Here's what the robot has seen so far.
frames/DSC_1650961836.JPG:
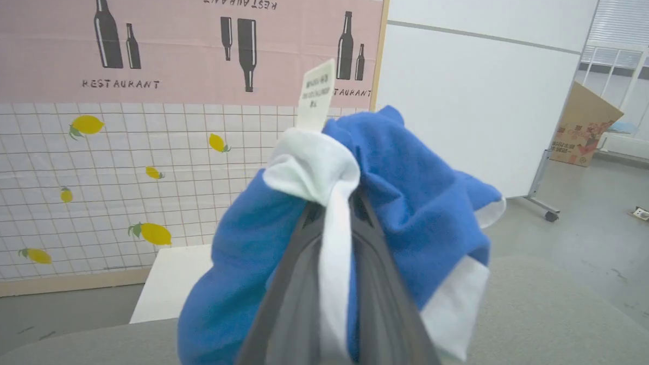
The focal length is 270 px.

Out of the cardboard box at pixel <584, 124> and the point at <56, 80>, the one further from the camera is the cardboard box at pixel <584, 124>.
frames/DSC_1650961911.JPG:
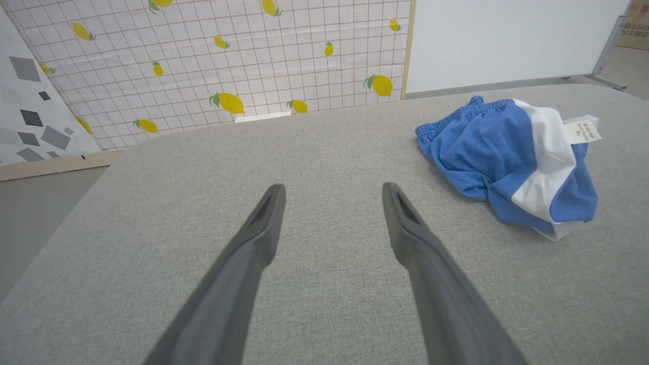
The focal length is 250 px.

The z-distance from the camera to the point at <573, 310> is 192 millimeters.
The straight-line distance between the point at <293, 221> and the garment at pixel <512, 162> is 236 millimeters.
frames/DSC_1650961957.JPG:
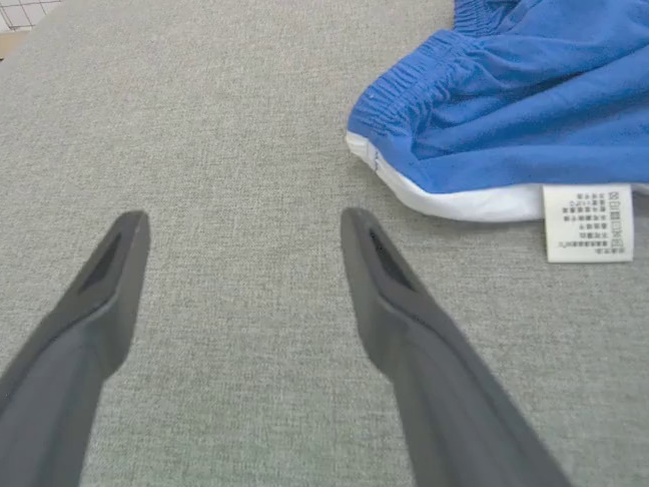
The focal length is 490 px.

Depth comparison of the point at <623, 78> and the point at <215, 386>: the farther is the point at <623, 78>.
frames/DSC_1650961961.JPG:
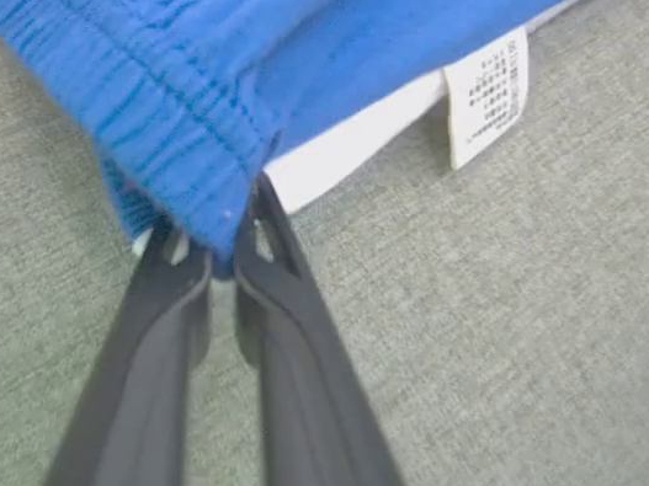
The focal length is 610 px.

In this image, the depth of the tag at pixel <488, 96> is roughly 148 millimeters.
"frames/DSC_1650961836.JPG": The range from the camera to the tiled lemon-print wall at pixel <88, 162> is 697 millimeters.
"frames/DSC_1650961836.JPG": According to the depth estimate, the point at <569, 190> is 1940 millimeters from the camera.
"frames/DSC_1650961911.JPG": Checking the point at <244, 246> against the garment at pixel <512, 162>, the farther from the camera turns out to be the garment at pixel <512, 162>.
